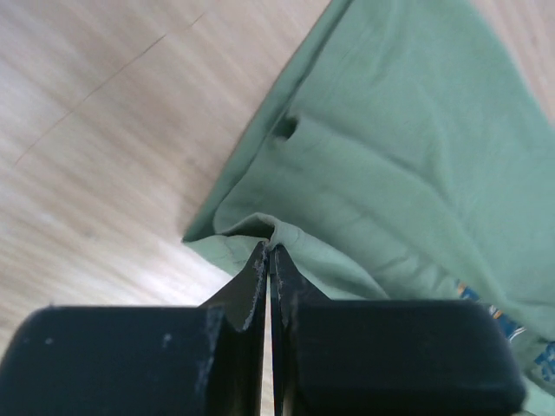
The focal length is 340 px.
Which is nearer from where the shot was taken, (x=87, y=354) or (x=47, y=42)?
(x=87, y=354)

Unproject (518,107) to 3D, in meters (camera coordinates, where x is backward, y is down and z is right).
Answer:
(-0.296, -0.090, 0.211)

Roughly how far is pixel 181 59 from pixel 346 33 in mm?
107

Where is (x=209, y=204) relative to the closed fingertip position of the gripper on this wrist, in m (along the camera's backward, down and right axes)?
(-0.066, -0.021, -0.040)

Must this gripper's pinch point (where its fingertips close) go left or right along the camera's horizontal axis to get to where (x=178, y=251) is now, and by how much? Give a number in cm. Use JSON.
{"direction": "left", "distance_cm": 6.0}

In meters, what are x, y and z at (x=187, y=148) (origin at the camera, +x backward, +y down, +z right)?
(-0.201, -0.036, -0.053)

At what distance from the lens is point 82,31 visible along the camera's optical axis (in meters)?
0.166

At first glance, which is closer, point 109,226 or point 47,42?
point 47,42

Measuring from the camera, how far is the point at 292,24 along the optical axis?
204 mm

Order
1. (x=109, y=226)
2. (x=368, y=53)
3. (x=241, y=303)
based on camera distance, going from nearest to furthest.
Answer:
(x=241, y=303) < (x=109, y=226) < (x=368, y=53)

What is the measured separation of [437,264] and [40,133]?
30.7cm

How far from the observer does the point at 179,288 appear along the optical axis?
0.223m

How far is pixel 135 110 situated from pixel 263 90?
0.075 metres

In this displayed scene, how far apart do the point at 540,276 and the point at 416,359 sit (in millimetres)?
458

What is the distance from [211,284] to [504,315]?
1.080 feet

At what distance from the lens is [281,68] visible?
20.9cm

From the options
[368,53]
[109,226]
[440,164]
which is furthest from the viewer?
[440,164]

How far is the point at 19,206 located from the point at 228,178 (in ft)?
0.370

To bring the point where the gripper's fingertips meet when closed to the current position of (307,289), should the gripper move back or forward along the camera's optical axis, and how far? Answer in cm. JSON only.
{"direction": "back", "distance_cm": 5.7}

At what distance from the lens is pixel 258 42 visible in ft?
0.654

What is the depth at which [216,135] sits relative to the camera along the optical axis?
20.5cm

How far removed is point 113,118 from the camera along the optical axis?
18.2cm

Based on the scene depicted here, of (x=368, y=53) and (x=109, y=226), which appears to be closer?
(x=109, y=226)

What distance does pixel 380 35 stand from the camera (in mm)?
228

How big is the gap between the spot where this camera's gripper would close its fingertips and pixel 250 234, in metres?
0.061

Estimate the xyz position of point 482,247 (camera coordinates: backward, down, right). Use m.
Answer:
(-0.330, 0.037, 0.199)

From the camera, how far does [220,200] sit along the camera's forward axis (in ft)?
0.712
